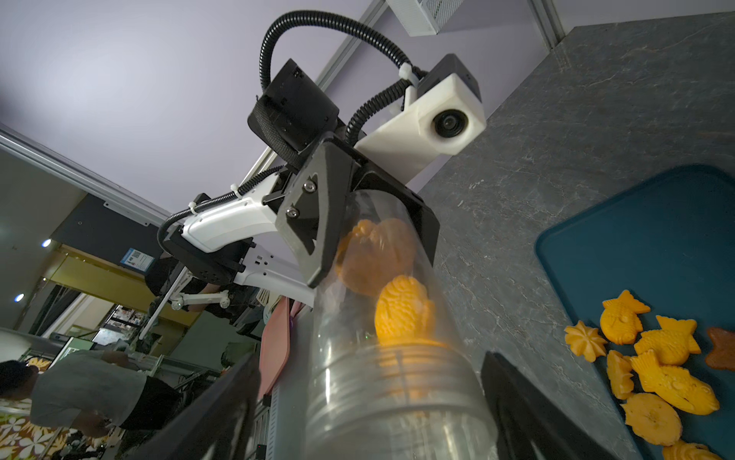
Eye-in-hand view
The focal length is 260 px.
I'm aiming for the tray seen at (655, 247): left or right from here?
Relative to my fingers, the tray seen at (655, 247) is on my right.
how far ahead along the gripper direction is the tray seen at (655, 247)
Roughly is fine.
In the gripper's forward direction, the gap from the tips to the tray seen at (655, 247) measures 22 cm.
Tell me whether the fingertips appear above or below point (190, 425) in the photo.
In the photo, the fingertips are above point (190, 425).
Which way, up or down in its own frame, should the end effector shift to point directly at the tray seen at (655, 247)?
In gripper coordinates, the vertical direction toward the tray seen at (655, 247) is down.
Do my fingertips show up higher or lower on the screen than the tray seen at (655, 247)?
In the picture, the fingertips appear lower than the tray seen at (655, 247).
